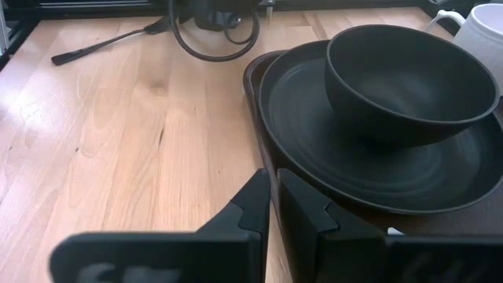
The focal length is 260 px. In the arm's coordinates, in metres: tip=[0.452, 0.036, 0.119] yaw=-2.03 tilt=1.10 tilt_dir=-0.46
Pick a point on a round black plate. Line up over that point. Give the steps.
Round black plate: at (434, 178)
Spot straight below the gripper: (265, 272)
Error right in the image ≈ 0.166 m
Error up in the image ≈ 0.079 m
Image right, in the arm's axes = (cos(yaw), sin(yaw)) = (cos(-2.03), sin(-2.03)) = (-0.443, -0.896)
Image up, in the arm's axes = (-sin(yaw), cos(yaw)) = (0.896, -0.443)
Move = error right × image right + error up × image up = 0.166 × (-0.443, -0.896) + 0.079 × (0.896, -0.443) = (-0.003, -0.184) m
New position = tip + move = (0.452, 0.036) + (-0.003, -0.184) = (0.449, -0.148) m
Length of the move = √((-0.003)² + (-0.184)²) = 0.184 m
Lined up already (within 0.02 m)? 0.184 ≥ 0.02, so no
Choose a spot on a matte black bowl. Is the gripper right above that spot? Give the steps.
Matte black bowl: at (411, 89)
Spot straight below the gripper: (265, 272)
Error right in the image ≈ 0.165 m
Error up in the image ≈ 0.170 m
Image right, in the arm's axes = (cos(yaw), sin(yaw)) = (cos(-2.03), sin(-2.03)) = (-0.443, -0.896)
Image up, in the arm's axes = (-sin(yaw), cos(yaw)) = (0.896, -0.443)
Move = error right × image right + error up × image up = 0.165 × (-0.443, -0.896) + 0.170 × (0.896, -0.443) = (0.079, -0.223) m
New position = tip + move = (0.452, 0.036) + (0.079, -0.223) = (0.531, -0.187) m
Length of the move = √(0.079² + (-0.223)²) = 0.237 m
Lined up (within 0.02 m)? 0.237 ≥ 0.02, so no
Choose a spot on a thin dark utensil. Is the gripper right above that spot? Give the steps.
Thin dark utensil: at (159, 27)
Spot straight below the gripper: (265, 272)
Error right in the image ≈ -0.166 m
Error up in the image ≈ 0.375 m
Image right, in the arm's axes = (cos(yaw), sin(yaw)) = (cos(-2.03), sin(-2.03)) = (-0.443, -0.896)
Image up, in the arm's axes = (-sin(yaw), cos(yaw)) = (0.896, -0.443)
Move = error right × image right + error up × image up = -0.166 × (-0.443, -0.896) + 0.375 × (0.896, -0.443) = (0.410, -0.017) m
New position = tip + move = (0.452, 0.036) + (0.410, -0.017) = (0.862, 0.019) m
Length of the move = √(0.410² + (-0.017)²) = 0.410 m
Lined up (within 0.02 m)? 0.410 ≥ 0.02, so no
